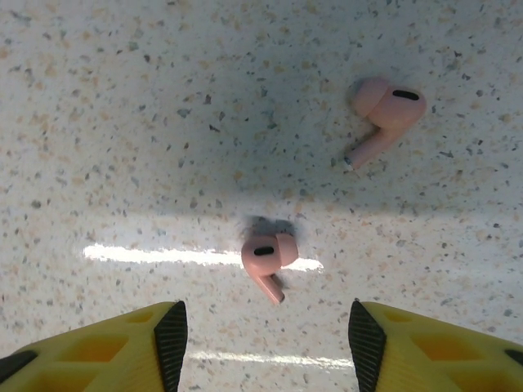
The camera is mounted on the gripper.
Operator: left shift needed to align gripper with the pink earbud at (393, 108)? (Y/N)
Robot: N
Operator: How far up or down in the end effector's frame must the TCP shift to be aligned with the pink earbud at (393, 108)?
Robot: up by 5.4 cm
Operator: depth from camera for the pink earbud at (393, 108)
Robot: around 9.9 cm
